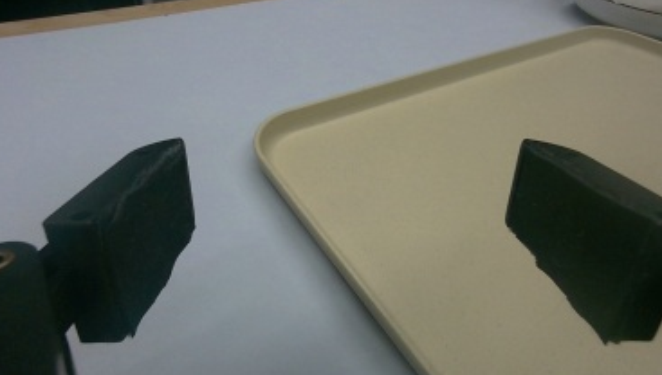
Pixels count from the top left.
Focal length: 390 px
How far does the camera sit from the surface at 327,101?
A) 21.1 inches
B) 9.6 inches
B
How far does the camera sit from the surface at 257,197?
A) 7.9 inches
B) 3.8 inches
A
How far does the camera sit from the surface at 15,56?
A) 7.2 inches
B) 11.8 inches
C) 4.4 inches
B
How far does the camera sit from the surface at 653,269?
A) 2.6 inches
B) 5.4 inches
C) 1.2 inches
A
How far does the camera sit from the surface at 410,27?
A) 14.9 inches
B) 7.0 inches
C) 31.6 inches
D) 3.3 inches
A
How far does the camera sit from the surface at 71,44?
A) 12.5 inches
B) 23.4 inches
A
